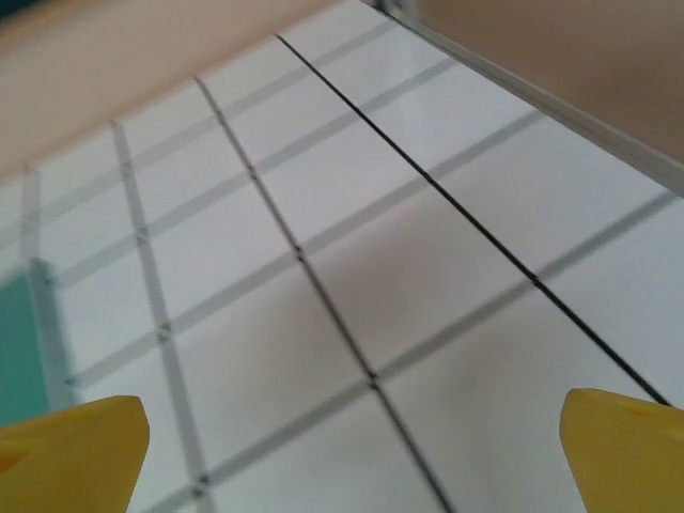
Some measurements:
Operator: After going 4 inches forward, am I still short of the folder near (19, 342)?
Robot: Yes
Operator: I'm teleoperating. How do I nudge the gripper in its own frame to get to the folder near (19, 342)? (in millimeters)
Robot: The hand-frame displacement from the fingertips to the folder near (19, 342) is 231 millimeters to the left, 111 millimeters down and 170 millimeters forward.
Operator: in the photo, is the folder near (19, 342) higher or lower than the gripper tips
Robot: In the photo, the folder near (19, 342) appears higher than the gripper tips.
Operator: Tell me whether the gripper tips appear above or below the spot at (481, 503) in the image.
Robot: The gripper tips appear above the spot at (481, 503) in the image.
